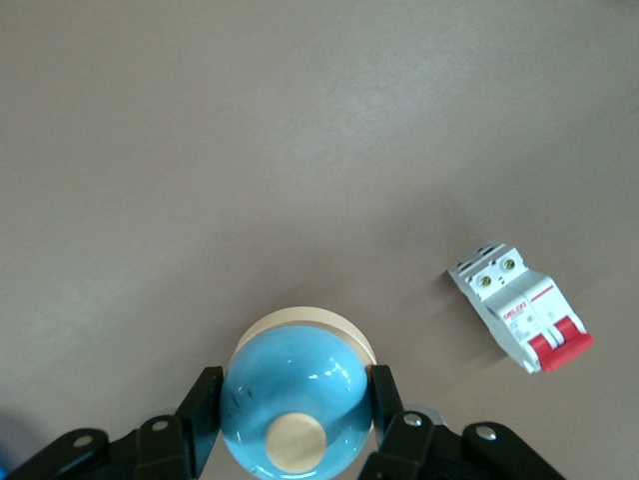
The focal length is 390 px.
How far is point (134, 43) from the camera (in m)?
0.258
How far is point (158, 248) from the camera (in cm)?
27.6
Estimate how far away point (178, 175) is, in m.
0.269
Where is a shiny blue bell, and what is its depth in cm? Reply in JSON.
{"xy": [295, 406], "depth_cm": 12.2}
